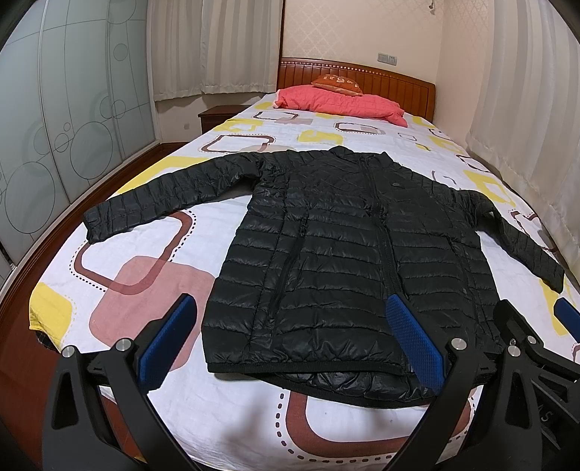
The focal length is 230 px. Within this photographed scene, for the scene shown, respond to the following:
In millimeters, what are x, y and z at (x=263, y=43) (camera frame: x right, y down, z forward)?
(-220, -1576, 1392)

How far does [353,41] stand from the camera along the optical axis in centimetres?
133.9

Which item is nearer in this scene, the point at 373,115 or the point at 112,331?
the point at 112,331

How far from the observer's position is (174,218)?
420 millimetres

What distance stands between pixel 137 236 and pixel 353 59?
6.568 feet

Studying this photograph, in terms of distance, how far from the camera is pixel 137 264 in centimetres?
32.3

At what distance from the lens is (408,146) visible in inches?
35.35

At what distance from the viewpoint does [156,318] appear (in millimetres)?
259

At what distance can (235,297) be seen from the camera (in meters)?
0.279

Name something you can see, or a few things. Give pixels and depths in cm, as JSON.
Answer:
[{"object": "bed sheet", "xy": [143, 258], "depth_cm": 33.4}, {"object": "nightstand", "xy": [213, 116], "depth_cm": 162.5}, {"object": "black quilted puffer jacket", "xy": [347, 252], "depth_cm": 35.5}]

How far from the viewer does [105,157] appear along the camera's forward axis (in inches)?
59.51

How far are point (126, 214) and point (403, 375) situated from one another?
553 millimetres

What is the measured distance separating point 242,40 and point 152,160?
4.880ft

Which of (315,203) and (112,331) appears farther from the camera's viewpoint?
(315,203)

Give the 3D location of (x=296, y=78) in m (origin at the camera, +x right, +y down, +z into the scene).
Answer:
(0.054, -1.317, 1.603)

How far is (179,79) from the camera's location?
1.672 metres

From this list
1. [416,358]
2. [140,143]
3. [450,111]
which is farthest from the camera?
[140,143]

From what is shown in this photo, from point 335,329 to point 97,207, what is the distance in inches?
21.93
